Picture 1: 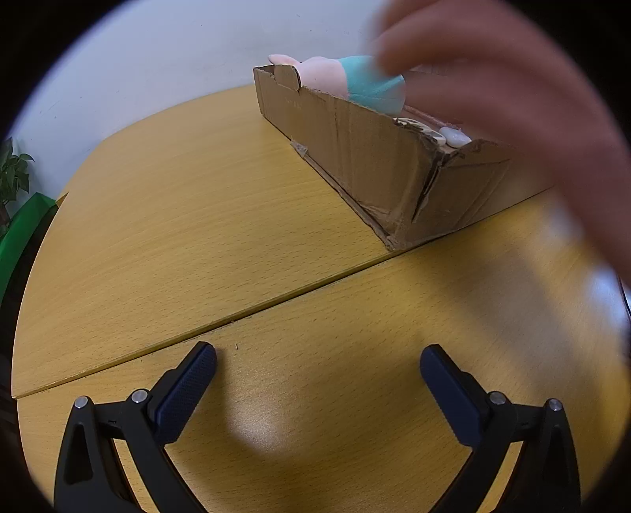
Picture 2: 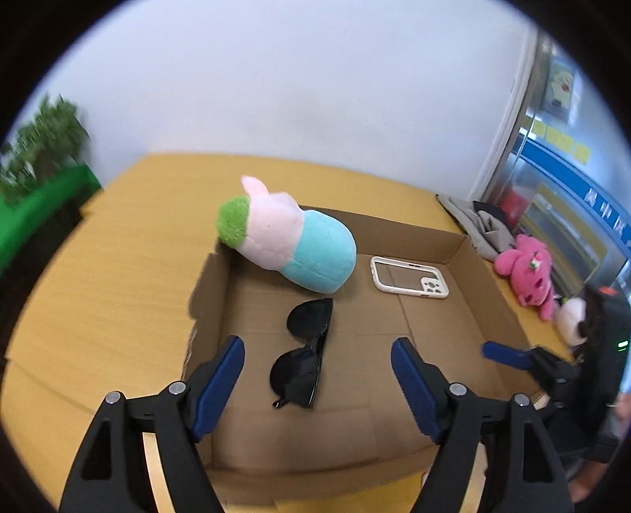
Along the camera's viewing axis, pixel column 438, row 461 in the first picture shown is 3 inches out.
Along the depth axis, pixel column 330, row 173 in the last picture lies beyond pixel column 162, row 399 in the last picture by 25 inches.
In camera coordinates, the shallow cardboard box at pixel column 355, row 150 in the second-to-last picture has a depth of 5 inches.
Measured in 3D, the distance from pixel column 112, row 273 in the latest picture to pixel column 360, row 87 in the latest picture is 30 inches.
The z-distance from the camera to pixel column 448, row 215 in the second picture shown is 27 inches.
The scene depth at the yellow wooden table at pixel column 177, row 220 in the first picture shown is 7 inches.
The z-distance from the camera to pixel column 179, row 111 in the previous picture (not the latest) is 16 inches.
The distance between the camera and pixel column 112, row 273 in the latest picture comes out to 11 inches.
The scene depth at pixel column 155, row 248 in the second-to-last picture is 6 inches.
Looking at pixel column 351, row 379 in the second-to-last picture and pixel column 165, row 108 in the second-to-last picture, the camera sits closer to pixel column 351, row 379 in the second-to-last picture.
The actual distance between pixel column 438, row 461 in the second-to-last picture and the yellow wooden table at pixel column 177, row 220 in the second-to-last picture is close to 9 inches.
